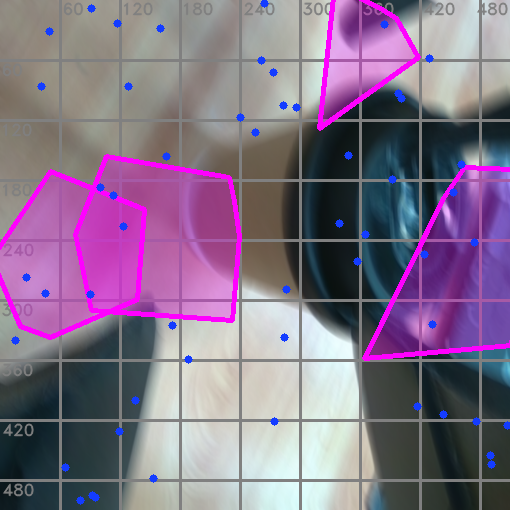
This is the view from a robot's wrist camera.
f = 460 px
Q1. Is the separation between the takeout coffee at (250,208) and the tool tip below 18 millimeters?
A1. no

